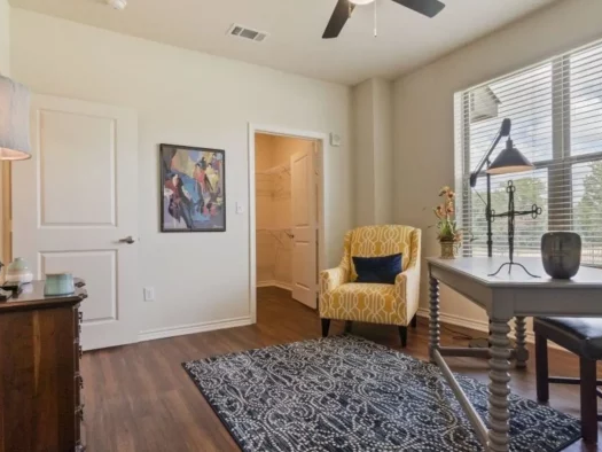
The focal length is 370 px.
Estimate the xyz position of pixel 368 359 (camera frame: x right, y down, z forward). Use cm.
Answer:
(49, 96, 263)

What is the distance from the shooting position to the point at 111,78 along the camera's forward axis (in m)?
3.15

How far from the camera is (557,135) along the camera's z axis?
283cm

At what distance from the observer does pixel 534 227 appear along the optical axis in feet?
9.78

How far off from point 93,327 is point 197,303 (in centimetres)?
87

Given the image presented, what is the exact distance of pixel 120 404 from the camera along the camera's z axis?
2.08m

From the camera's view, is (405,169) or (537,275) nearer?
(537,275)

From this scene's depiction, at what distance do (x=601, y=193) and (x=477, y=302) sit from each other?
182 centimetres

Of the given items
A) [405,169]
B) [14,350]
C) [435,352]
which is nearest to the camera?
[14,350]

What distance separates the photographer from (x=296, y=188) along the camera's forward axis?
4.98 meters

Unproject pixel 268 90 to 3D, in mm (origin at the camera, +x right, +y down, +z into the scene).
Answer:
(-337, -1437, 3886)

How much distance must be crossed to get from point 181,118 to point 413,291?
2.62 metres

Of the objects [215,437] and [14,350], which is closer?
[14,350]

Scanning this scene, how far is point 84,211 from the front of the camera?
296 cm

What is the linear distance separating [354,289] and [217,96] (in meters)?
2.27

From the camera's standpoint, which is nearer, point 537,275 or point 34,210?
point 537,275

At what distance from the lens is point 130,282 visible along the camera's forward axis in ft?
10.2

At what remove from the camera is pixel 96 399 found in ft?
7.00

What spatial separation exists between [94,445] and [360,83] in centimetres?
410

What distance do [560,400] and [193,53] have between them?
3874 millimetres

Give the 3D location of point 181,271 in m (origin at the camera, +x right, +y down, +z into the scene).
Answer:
(-1.10, 0.42, 3.43)

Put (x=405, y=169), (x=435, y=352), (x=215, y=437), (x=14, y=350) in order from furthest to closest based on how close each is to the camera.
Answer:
(x=405, y=169) → (x=435, y=352) → (x=215, y=437) → (x=14, y=350)

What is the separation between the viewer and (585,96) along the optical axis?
8.75ft
